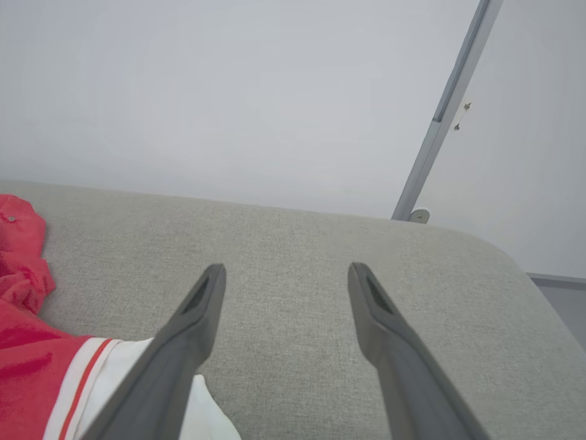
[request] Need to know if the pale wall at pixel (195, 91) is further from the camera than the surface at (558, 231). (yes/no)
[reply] no
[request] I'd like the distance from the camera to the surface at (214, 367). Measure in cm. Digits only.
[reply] 22.9
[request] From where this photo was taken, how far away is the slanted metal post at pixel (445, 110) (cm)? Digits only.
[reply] 55.0
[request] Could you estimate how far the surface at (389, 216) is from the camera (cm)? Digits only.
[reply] 64.4
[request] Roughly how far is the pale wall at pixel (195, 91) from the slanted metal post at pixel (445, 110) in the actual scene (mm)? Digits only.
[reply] 434
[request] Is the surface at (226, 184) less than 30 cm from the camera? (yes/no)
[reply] no
